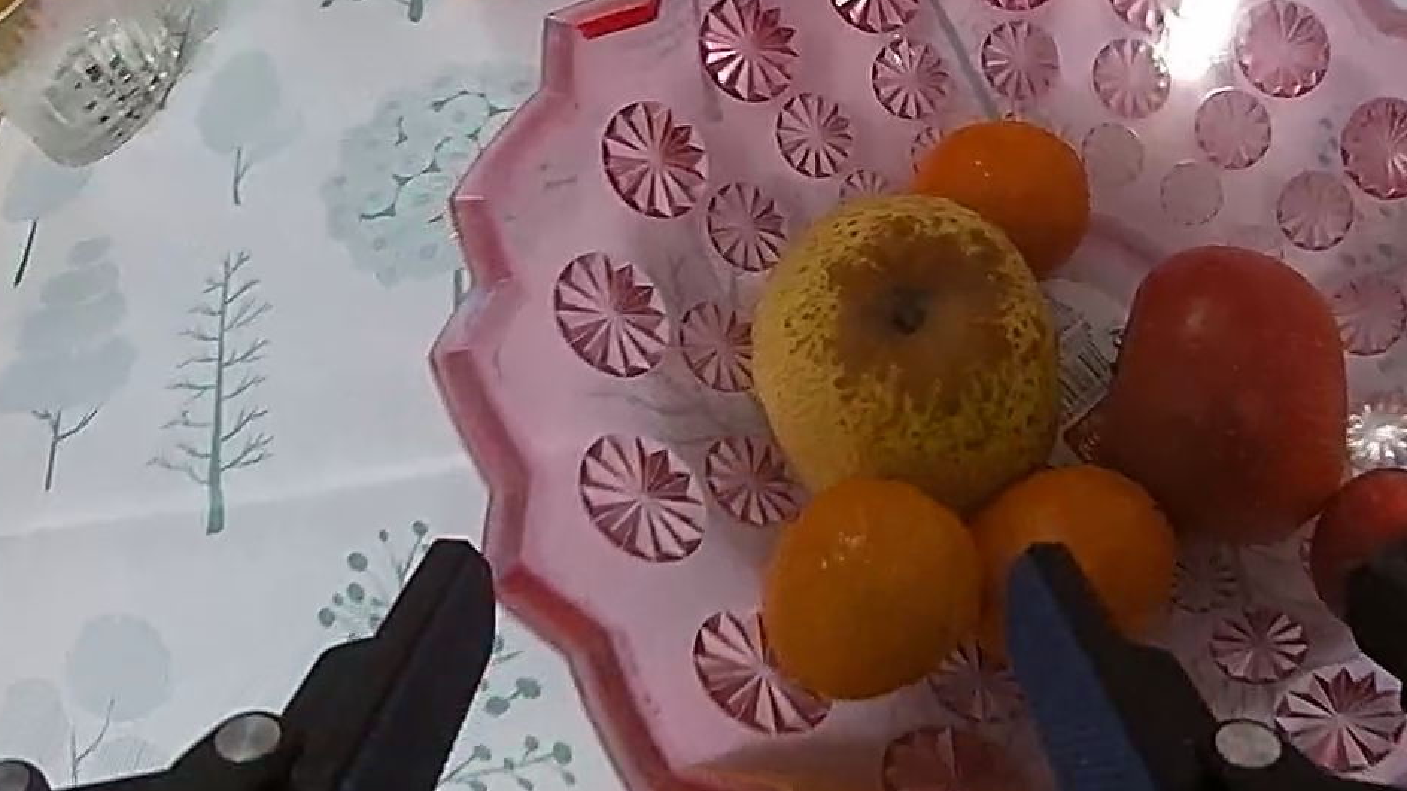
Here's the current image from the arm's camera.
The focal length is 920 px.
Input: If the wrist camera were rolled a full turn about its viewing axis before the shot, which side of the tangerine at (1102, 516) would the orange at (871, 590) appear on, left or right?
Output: left
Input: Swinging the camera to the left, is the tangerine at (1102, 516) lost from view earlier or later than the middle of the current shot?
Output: earlier
